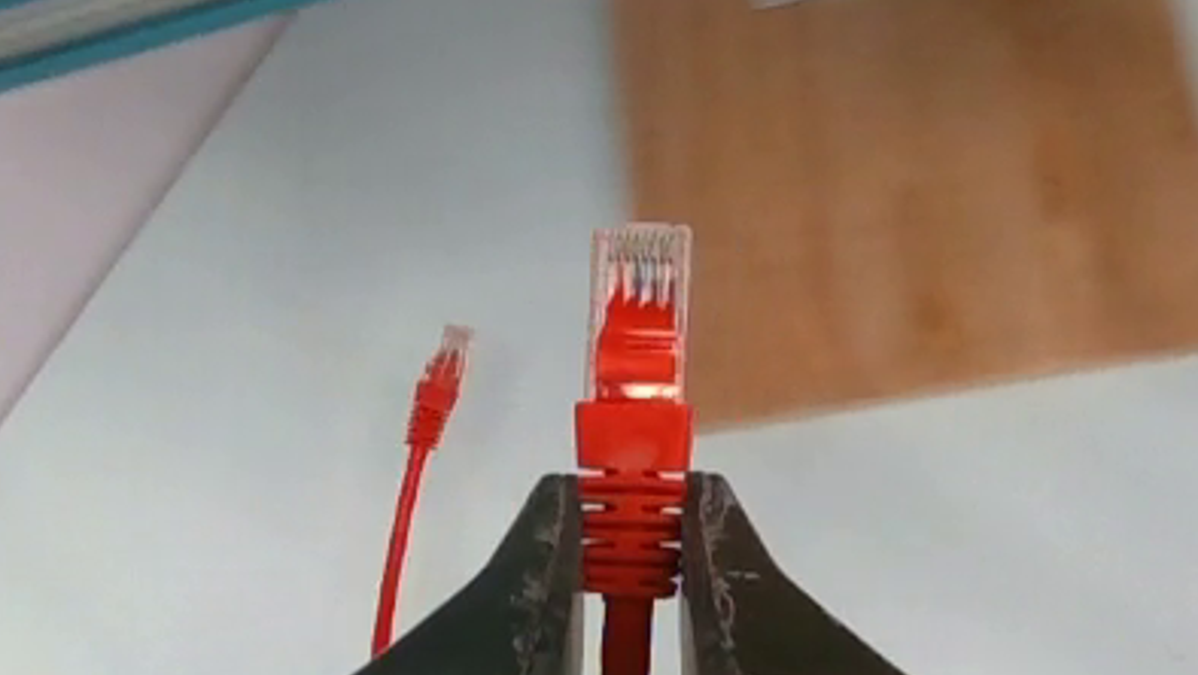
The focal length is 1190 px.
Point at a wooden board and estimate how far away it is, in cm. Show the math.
Position in the image: (938, 174)
Opposite edges: (637, 209), (1180, 64)
Size in pixels = √((1180 - 637)² + (209 - 64)²) = 562 px
Actual size ≈ 21.1 cm
Distance = focal length × actual size / size in pixels = 1190 × 21.1 / 562 = 44.7 cm
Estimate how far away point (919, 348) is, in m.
0.434
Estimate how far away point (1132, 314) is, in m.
0.415
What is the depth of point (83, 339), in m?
0.547
